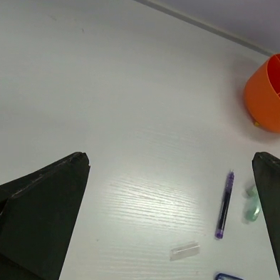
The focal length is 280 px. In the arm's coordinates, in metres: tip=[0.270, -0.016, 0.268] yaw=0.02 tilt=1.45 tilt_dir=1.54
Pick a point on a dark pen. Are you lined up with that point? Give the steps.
Dark pen: at (224, 203)
Going straight down, the gripper lands at: (96, 236)
Gap right in the picture ≈ 0.194 m
Gap up in the picture ≈ 0.063 m
Picture right, in the arm's axes = (cos(yaw), sin(yaw)) = (cos(0.02), sin(0.02)) = (1.000, 0.020)
Picture up, in the arm's axes = (-sin(yaw), cos(yaw)) = (-0.020, 1.000)
Move = gap right · picture right + gap up · picture up = 0.194 · (1.000, 0.020) + 0.063 · (-0.020, 1.000) = (0.193, 0.067) m
Target = tip + move = (0.270, -0.016) + (0.193, 0.067) = (0.463, 0.051) m
Distance to move = √(0.193² + 0.067²) = 0.204 m
Lined up (within 0.02 m)? 0.204 ≥ 0.02, so no
